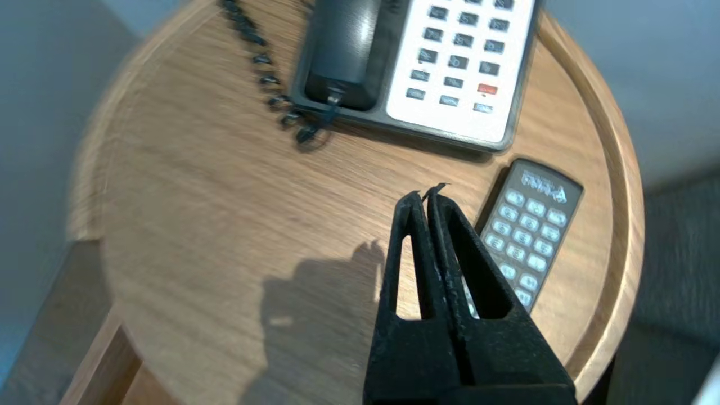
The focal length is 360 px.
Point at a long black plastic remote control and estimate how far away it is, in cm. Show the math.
Pixel: (538, 198)
Opposite edges: (489, 217), (559, 248)
Apparent span = sqrt((559 - 489)^2 + (248 - 217)^2) = 77 px
True span: about 4.7 cm
Depth = focal length * true span / apparent span = 360 * 4.7 / 77 = 22.0 cm
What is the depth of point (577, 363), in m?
0.230
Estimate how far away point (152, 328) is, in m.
0.240
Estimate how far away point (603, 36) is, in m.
0.310
